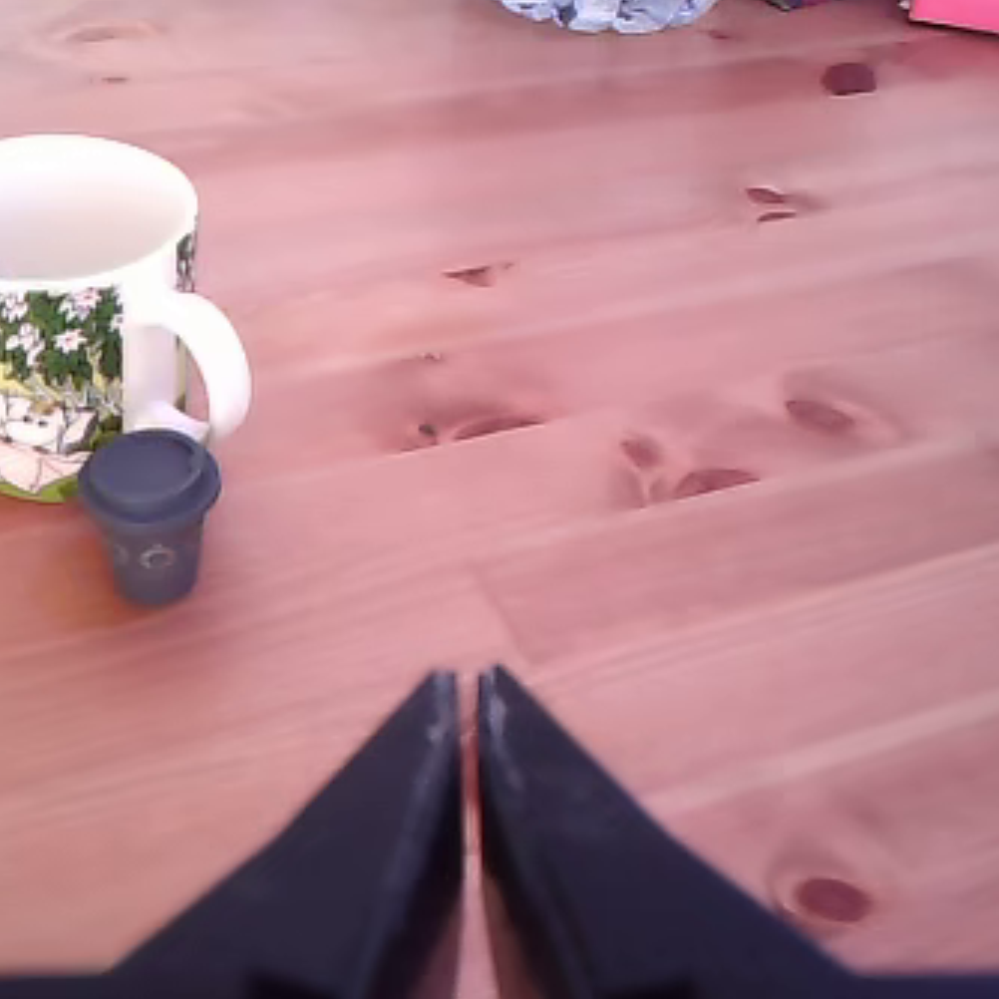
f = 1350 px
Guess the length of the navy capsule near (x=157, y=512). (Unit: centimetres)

about 4.2 centimetres

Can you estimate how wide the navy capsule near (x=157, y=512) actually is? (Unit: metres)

about 0.029 metres

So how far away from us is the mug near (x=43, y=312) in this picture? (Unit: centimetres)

about 31.7 centimetres

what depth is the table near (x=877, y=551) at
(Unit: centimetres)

about 37.6 centimetres

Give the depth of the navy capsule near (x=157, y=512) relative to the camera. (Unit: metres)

about 0.311 metres

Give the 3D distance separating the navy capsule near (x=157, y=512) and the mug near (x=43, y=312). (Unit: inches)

about 2.2 inches

